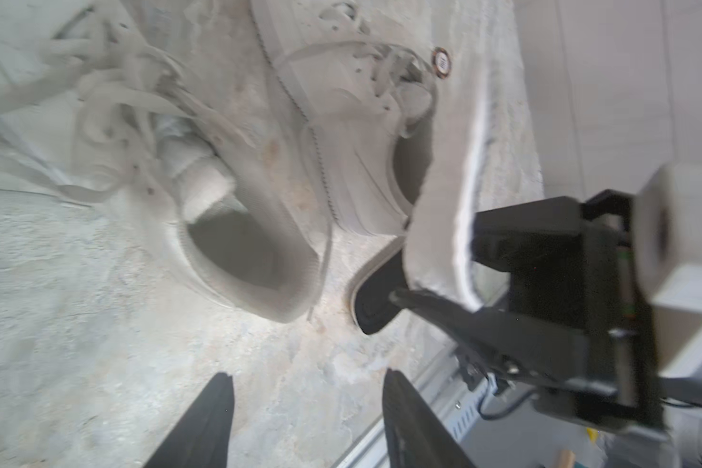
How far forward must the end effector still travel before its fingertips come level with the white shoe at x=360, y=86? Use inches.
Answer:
7.7 inches or so.
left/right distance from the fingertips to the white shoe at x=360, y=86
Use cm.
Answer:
Just about 3.8 centimetres right.
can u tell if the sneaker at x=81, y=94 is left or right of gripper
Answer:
For the sneaker at x=81, y=94, it's left.
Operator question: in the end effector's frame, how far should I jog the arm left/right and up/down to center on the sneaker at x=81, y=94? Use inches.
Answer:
The gripper should go 4.7 inches left and 2.3 inches up.
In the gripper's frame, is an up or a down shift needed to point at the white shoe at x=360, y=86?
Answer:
You'd move up.
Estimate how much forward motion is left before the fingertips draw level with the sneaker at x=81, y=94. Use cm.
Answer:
11.1 centimetres forward.
